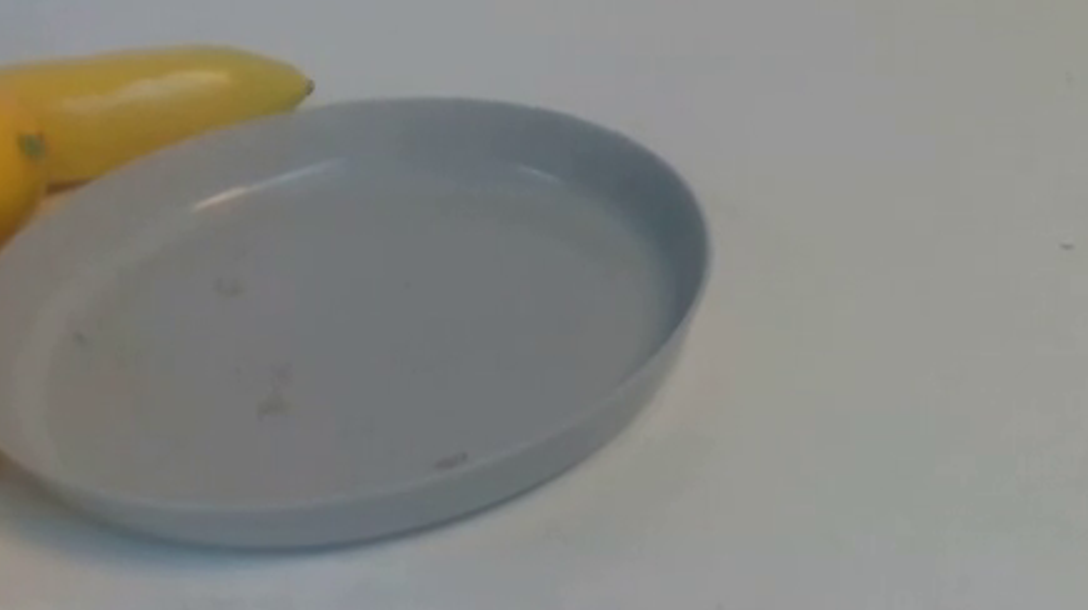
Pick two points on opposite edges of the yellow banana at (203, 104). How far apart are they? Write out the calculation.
Physical size: about 7.7 cm
Edge pixels: (41, 124), (311, 92)
Size in pixels = sqrt((311 - 41)^2 + (124 - 92)^2) = 272 px
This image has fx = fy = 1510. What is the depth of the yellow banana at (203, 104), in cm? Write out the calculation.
Depth = focal length * physical size / size in pixels = 1510 * 7.7 / 272 = 42.7 cm
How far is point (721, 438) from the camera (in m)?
0.355
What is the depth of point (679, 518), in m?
0.335
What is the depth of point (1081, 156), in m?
0.452
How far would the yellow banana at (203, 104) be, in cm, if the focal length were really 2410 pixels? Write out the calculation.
Depth = focal length * physical size / size in pixels = 2410 * 7.7 / 272 = 68.2 cm
